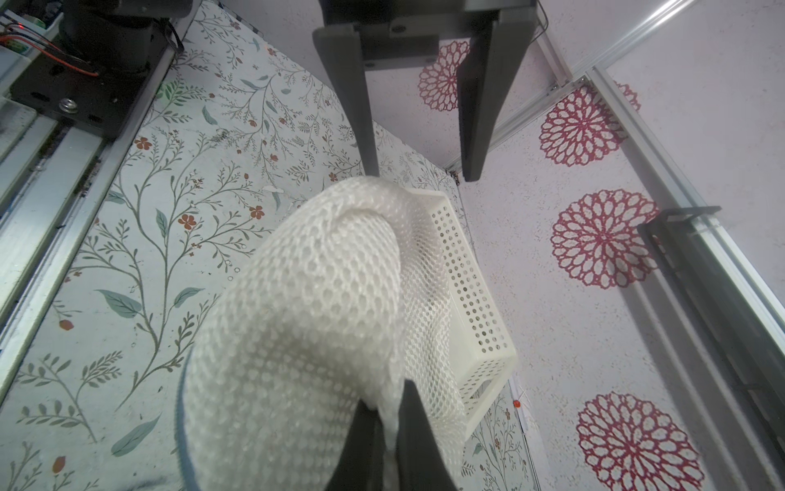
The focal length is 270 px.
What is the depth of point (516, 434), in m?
0.560
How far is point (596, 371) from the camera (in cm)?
56.1
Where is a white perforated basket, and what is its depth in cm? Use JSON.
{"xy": [483, 356], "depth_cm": 55.2}
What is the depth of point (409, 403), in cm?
7.9
